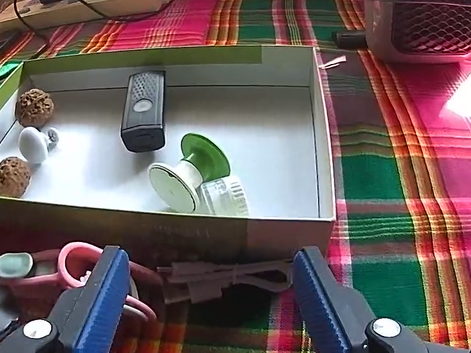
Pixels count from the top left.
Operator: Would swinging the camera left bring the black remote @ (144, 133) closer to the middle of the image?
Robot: yes
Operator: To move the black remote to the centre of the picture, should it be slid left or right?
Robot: right
